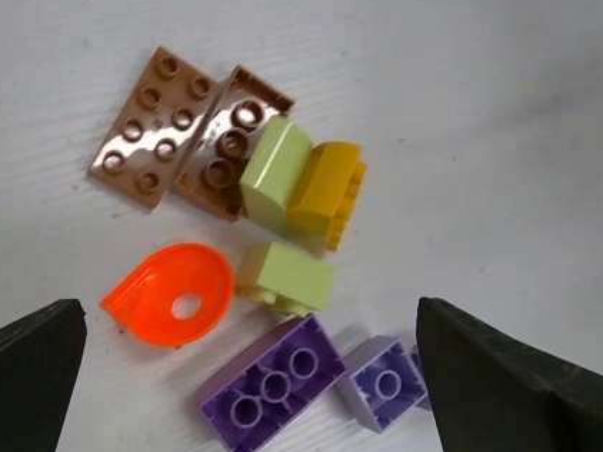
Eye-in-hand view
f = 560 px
the green brick @ <279, 276> long side	40 mm
the green brick @ <279, 276> grip opening	28 mm
estimated depth of the green brick @ <279, 276>	229 mm
